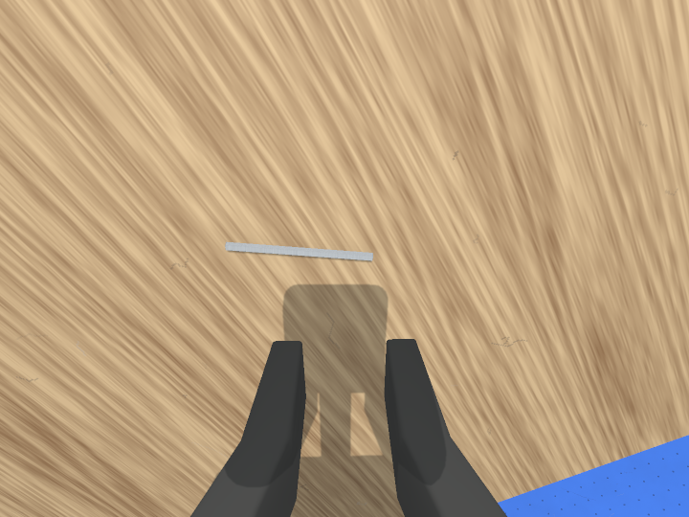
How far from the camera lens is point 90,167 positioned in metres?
0.145

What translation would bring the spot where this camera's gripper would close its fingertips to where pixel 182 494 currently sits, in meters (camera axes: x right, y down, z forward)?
(-0.090, 0.101, 0.120)

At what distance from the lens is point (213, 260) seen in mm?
163

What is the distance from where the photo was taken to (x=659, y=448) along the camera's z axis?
49.4 centimetres

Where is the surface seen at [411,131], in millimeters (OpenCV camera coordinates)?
(23, -43, 142)

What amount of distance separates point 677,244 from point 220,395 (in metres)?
0.207

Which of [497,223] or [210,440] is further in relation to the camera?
[210,440]

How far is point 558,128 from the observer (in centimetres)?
14.3

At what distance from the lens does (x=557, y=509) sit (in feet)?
1.641

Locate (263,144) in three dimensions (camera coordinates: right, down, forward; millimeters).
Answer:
(-28, -39, 143)

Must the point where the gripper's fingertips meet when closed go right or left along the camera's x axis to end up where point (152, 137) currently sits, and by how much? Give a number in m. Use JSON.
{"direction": "left", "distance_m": 0.065}

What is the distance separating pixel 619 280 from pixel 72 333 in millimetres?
232

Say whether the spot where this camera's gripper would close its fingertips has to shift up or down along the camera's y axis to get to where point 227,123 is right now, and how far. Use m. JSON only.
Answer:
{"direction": "up", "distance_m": 0.075}

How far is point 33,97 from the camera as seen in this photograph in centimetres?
13.4

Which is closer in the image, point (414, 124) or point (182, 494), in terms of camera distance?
point (414, 124)

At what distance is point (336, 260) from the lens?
0.165 metres

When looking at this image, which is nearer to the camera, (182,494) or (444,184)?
(444,184)

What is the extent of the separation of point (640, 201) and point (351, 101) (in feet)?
0.377

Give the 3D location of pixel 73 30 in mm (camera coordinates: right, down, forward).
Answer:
(-82, -69, 126)

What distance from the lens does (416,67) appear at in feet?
0.436

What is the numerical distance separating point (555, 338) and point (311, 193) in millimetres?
127

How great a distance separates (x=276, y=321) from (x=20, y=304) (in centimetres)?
10.4

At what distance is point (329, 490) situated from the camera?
0.765ft

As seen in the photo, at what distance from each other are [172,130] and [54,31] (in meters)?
0.042

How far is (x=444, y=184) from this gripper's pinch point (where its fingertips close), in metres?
0.079
